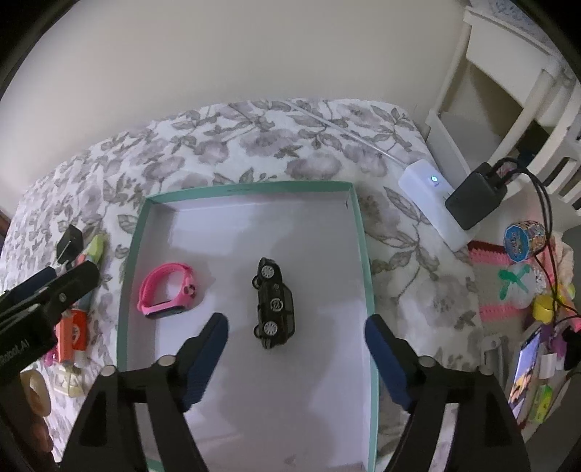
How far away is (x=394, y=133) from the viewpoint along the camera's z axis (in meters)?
0.290

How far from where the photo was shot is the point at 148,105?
0.301 metres

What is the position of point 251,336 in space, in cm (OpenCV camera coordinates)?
(-3.8, 7.0, 18.5)

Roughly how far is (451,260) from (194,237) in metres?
0.290

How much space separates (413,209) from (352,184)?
9.0 cm

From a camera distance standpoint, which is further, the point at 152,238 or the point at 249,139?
the point at 249,139

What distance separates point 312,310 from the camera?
0.635 ft

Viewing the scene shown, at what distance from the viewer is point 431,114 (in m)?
0.328

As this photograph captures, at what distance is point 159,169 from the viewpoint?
0.870 feet

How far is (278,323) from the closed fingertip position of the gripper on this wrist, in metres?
0.037

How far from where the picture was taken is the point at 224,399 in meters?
0.163

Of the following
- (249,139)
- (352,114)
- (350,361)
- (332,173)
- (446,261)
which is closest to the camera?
(350,361)

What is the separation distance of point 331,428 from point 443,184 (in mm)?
288

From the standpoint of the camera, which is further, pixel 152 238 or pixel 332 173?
pixel 332 173

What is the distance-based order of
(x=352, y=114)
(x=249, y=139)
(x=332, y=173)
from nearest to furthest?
1. (x=332, y=173)
2. (x=249, y=139)
3. (x=352, y=114)

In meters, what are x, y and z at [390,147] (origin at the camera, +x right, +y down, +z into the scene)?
(0.141, -0.158, 0.277)

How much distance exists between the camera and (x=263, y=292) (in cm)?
17.0

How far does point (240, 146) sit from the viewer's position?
0.897 ft

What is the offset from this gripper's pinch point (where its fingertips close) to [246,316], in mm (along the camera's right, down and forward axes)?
(-44, 18, 62)

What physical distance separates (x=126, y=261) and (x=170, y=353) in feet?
0.336

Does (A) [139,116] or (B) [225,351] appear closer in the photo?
(B) [225,351]

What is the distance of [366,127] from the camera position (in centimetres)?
29.3

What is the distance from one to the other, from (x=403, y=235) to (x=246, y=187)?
0.175 metres

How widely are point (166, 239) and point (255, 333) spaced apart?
5.65 inches

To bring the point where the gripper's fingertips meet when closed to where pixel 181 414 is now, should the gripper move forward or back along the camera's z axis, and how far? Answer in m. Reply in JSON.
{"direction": "back", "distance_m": 0.082}

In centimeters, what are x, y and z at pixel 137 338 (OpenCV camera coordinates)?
(-16.2, 8.5, 17.7)

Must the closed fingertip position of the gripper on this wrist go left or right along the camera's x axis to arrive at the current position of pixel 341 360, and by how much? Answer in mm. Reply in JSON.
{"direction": "right", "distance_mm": 40}
